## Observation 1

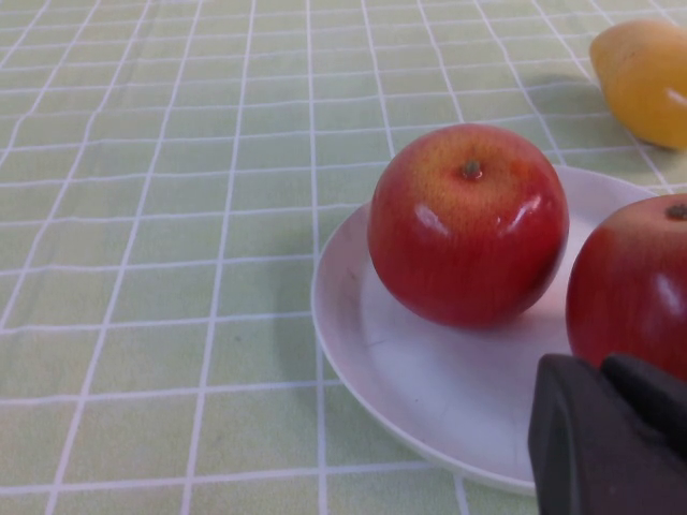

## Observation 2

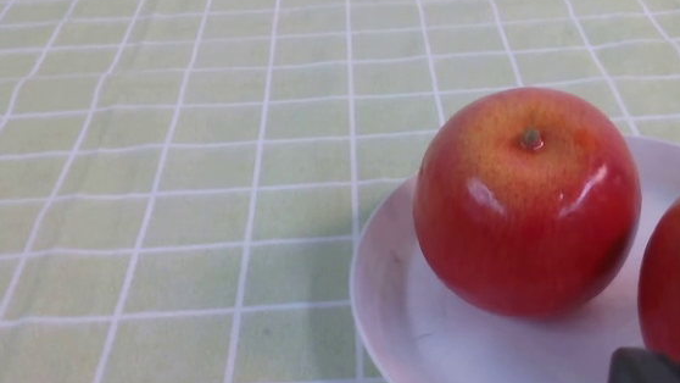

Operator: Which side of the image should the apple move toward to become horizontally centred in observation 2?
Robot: Left.
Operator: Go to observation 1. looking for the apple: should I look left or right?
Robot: Right.
